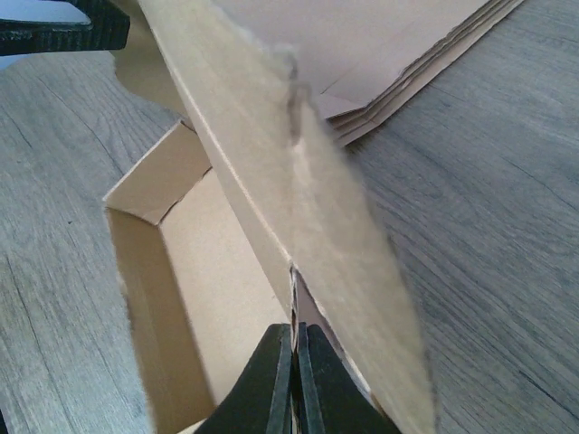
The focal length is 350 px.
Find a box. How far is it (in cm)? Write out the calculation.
Pixel: (202, 302)
Edges: (126, 303), (248, 243)
Span in the image = √((248 − 126)² + (303 − 243)²) = 136 px
True span ≈ 8.9 cm
Depth = focal length × true span / span in the image = 350 × 8.9 / 136 = 22.9 cm
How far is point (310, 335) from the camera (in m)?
0.08
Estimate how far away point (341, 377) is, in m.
0.06
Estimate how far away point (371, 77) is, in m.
0.35
